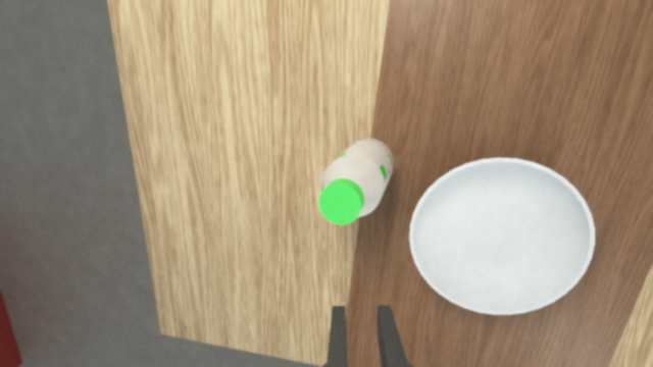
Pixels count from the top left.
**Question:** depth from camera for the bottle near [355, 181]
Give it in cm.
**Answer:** about 27.2 cm

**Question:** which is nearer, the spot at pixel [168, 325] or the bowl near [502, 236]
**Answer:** the bowl near [502, 236]

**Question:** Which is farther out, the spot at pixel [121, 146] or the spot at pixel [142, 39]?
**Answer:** the spot at pixel [121, 146]

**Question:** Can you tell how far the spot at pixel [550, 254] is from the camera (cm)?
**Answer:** about 33.9 cm

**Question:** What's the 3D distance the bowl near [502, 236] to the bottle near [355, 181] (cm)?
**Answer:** about 17.3 cm

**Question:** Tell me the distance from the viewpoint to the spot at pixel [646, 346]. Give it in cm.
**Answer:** about 35.5 cm

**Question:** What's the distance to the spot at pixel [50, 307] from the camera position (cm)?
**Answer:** about 157.0 cm

